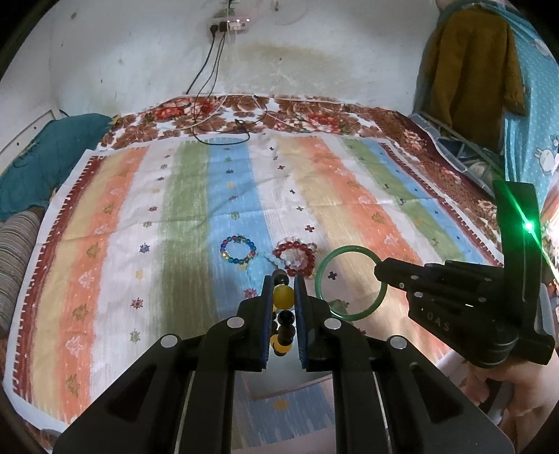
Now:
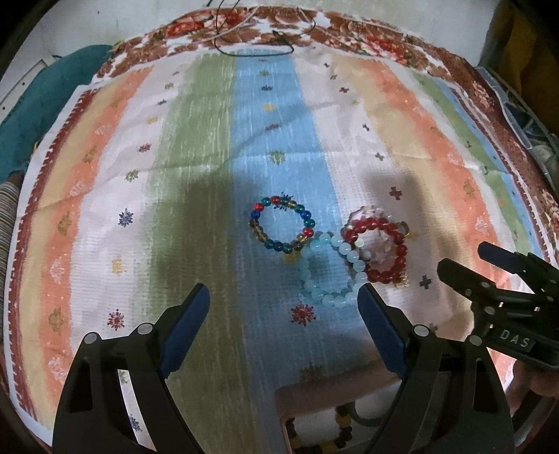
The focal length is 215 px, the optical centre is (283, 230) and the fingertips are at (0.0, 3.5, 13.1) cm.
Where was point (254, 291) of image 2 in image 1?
[223, 284]
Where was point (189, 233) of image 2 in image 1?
[185, 256]
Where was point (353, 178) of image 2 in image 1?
[280, 224]
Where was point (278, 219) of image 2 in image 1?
[236, 247]
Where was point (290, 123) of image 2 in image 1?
[243, 195]
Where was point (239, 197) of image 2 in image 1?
[214, 237]
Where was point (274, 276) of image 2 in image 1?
[234, 276]
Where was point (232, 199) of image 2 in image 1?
[210, 239]
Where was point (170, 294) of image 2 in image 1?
[175, 287]
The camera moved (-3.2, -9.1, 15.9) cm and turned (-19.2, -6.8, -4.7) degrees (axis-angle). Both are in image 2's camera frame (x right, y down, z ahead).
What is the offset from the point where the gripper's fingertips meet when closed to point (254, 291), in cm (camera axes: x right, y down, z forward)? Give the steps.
In image 1: (223, 284)
Lens distortion: small
Corrected for the turn = (223, 284) rotated by (19.2, 6.8, 4.7) degrees = (250, 207)
Parallax in y = 207 − 291 = -84 px
Pixels from centre = 207 − 230 = -23 px
Depth = (focal length × move down − pixels from centre × move ahead) / parallax = (215 × (-9.1) − (-23) × 15.9) / (-84) = (-1956.5 − (-365.7)) / (-84) = -1590.8 / (-84) = 18.9 cm
Right of the camera ≈ -2.7 cm
Down from the camera ≈ 5.6 cm
Offset = (right, down, depth) − fingertips = (-2.7, 5.6, 18.9) − (0.0, 3.5, 13.1) = (-2.7, 2.1, 5.8) cm
Between the fingers? no
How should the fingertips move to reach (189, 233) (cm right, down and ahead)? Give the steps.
In image 1: (185, 256)
Lens distortion: small
Corrected for the turn = (185, 256) rotated by (19.2, 6.8, 4.7) degrees = (214, 177)
Parallax in y = 177 − 233 = -56 px
Pixels from centre = 177 − 230 = -53 px
Depth = (focal length × move down − pixels from centre × move ahead) / parallax = (215 × (-9.1) − (-53) × 15.9) / (-56) = (-1956.5 − (-842.7)) / (-56) = -1113.8 / (-56) = 19.9 cm
Right of the camera ≈ -9.3 cm
Down from the camera ≈ 0.3 cm
Offset = (right, down, depth) − fingertips = (-9.3, 0.3, 19.9) − (0.0, 3.5, 13.1) = (-9.3, -3.2, 6.8) cm
Between the fingers? no
